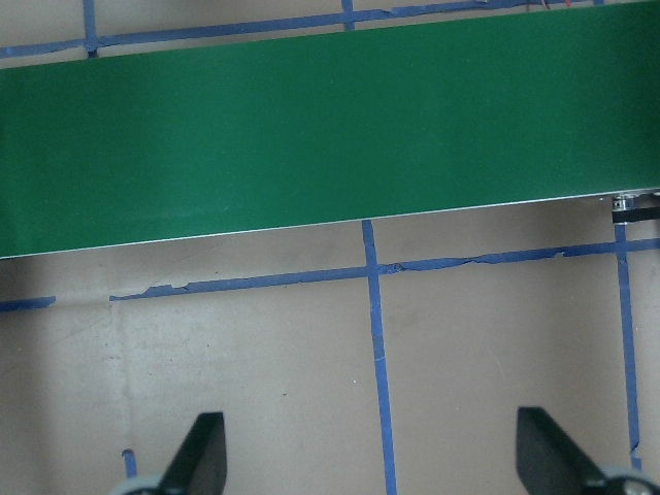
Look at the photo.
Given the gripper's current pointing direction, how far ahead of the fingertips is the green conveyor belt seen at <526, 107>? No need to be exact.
9 in
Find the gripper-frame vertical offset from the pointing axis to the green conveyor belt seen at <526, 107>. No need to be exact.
up by 6 in
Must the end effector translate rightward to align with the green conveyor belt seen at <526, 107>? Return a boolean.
true
